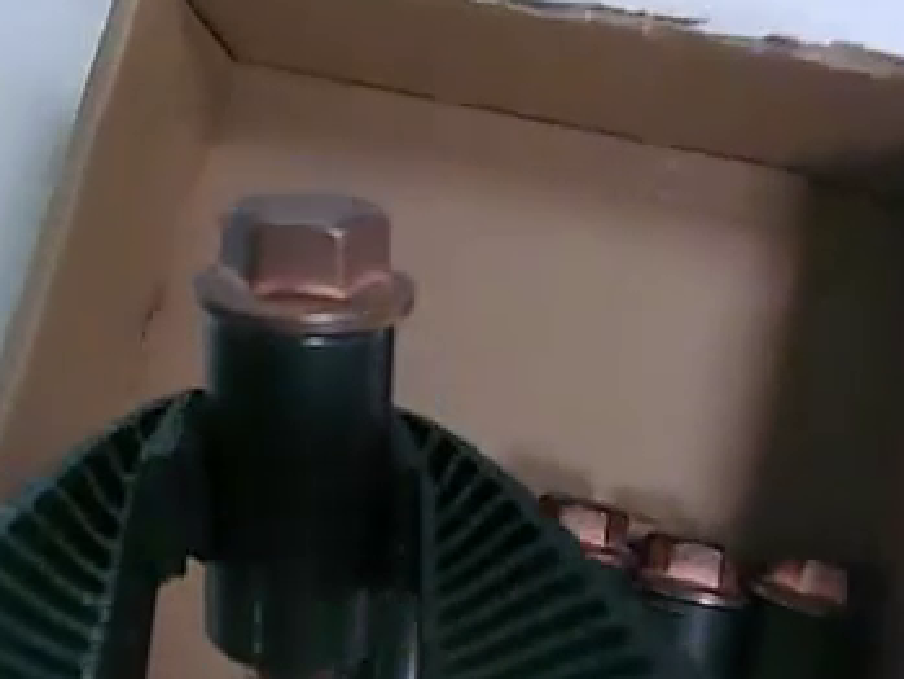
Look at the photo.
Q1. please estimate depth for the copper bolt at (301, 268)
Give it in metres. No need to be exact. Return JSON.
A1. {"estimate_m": 0.12}

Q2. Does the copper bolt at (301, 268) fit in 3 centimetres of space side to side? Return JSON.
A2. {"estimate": true}

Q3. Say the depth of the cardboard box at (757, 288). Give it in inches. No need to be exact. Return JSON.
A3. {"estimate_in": 9}

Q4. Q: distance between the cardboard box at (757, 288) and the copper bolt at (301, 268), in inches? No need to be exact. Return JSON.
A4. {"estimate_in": 5}

